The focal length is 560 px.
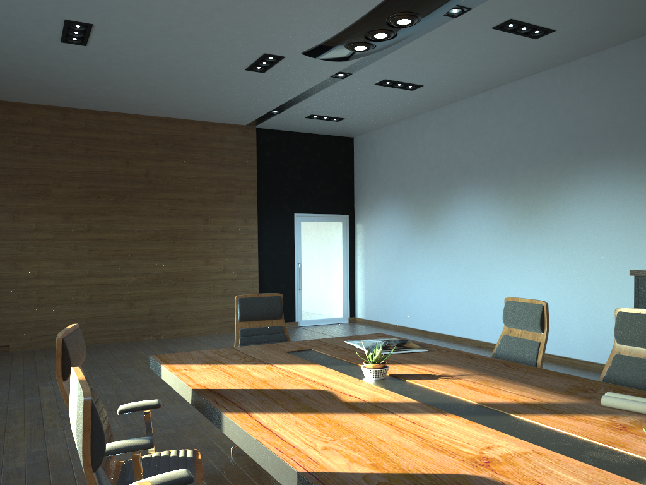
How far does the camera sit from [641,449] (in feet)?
5.97

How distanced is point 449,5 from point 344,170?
8.63 m

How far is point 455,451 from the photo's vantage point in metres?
1.82

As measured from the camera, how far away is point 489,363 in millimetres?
3212

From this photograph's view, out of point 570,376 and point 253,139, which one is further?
point 253,139

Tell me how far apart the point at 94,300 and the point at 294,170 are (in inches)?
168

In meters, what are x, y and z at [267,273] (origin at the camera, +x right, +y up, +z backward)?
(-1.04, -0.09, -10.39)

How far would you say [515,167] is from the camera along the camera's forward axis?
24.9 feet

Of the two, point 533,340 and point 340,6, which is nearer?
point 533,340

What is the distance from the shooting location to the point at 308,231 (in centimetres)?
1082

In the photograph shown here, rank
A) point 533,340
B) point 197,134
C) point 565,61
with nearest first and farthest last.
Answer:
point 533,340, point 565,61, point 197,134

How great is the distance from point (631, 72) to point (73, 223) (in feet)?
25.8

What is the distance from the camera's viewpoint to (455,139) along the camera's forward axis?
8622 millimetres

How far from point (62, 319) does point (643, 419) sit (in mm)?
8398

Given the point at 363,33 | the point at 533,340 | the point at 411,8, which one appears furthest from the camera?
the point at 533,340

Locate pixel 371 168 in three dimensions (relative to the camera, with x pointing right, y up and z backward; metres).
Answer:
(0.92, 1.90, -10.69)

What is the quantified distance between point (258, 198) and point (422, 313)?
3.62 m

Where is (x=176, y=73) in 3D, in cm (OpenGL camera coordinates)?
(-186, 246, -707)

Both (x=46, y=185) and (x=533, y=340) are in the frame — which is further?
(x=46, y=185)

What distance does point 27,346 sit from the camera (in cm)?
842

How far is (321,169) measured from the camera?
1089 centimetres

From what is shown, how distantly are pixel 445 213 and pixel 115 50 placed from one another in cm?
524

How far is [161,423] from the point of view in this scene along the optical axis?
4764 millimetres
